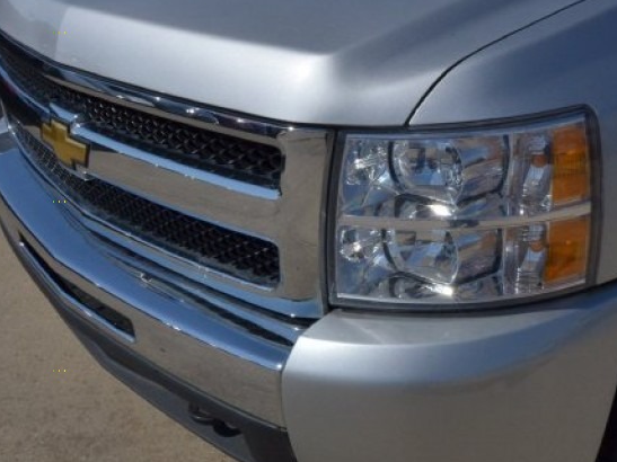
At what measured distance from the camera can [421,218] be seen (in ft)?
5.69

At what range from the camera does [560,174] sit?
168cm

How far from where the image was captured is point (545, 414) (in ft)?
5.79

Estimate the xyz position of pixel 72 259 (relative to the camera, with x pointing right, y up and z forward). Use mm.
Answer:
(-556, -69, 2379)

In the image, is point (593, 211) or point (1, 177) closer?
point (593, 211)

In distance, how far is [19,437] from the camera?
9.89ft

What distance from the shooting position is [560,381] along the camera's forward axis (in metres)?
1.74

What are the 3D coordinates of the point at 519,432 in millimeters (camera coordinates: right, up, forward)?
(389, -372, 1768)

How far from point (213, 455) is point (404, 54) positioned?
1.53m

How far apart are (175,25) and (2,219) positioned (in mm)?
1123

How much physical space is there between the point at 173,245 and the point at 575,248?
0.90 metres

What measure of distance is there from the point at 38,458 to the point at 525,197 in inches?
72.2

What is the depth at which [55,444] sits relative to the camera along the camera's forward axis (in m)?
2.97

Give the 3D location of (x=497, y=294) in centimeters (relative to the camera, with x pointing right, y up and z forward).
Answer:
(34, -12, 174)

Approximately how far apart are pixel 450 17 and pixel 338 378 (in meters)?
0.72

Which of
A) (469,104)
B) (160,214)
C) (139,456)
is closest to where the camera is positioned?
(469,104)

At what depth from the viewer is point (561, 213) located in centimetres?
169

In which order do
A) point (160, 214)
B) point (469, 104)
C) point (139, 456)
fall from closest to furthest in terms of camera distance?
point (469, 104)
point (160, 214)
point (139, 456)

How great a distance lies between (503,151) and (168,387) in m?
0.91

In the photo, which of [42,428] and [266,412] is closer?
[266,412]

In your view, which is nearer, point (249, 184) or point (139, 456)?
point (249, 184)

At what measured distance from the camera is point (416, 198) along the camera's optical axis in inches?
68.5

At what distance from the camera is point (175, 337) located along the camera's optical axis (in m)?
2.02
